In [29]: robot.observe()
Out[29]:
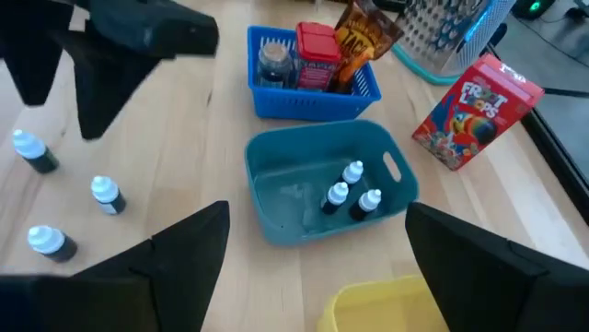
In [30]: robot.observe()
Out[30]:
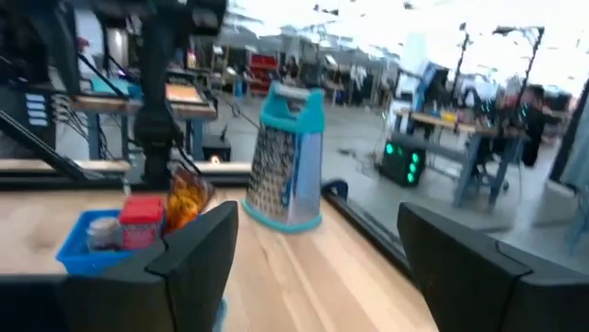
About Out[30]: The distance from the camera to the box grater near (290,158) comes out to 20 inches.
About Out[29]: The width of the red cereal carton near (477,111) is 3 inches.
